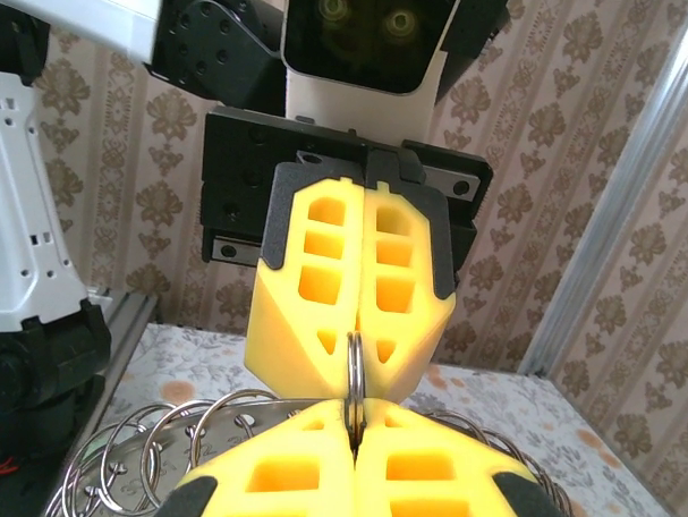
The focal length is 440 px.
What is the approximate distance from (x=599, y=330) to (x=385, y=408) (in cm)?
83.5

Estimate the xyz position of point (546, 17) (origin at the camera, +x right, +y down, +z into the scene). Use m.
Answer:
(0.303, -0.360, 0.650)

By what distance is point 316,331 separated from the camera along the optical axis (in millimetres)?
99

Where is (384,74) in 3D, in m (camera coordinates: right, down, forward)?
(0.012, -0.055, 0.131)

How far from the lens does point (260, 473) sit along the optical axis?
70mm

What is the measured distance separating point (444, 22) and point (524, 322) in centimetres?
83.6

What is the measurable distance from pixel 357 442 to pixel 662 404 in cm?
76.7

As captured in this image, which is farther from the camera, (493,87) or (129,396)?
(493,87)

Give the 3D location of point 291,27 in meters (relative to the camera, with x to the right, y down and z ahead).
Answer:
(-0.014, -0.064, 0.121)

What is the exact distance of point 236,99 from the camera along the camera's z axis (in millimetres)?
220

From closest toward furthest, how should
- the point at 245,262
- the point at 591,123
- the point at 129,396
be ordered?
the point at 245,262 < the point at 129,396 < the point at 591,123

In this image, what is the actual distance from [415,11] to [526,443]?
0.65 m

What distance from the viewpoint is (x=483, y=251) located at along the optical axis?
78.7 centimetres

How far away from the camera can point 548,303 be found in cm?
85.5

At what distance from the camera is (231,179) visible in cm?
14.8

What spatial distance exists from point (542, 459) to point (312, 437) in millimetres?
645

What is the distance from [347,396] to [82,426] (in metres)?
0.46

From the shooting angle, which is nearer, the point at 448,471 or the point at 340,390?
the point at 448,471

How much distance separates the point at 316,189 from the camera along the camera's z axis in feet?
0.40

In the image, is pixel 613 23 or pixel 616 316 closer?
pixel 613 23

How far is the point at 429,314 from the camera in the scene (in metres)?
0.11

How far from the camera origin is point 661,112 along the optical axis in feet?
2.32

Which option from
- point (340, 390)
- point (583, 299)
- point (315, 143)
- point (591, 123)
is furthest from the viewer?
point (583, 299)
